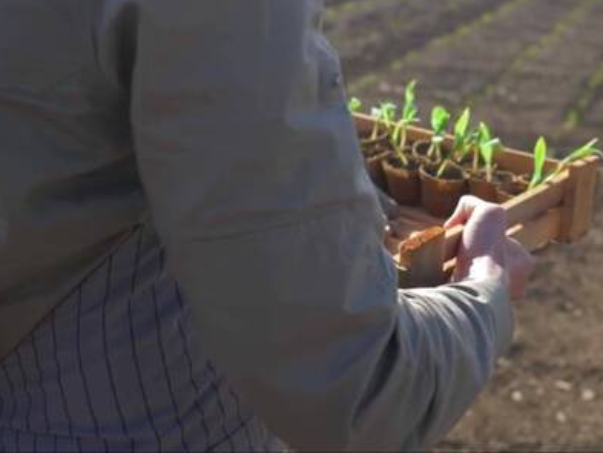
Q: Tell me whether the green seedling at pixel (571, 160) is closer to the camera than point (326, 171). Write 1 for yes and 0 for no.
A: 0
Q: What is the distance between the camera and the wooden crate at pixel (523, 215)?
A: About 1.7 meters.
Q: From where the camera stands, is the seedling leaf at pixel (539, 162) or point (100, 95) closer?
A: Point (100, 95).
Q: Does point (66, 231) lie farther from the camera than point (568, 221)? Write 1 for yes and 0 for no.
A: 0
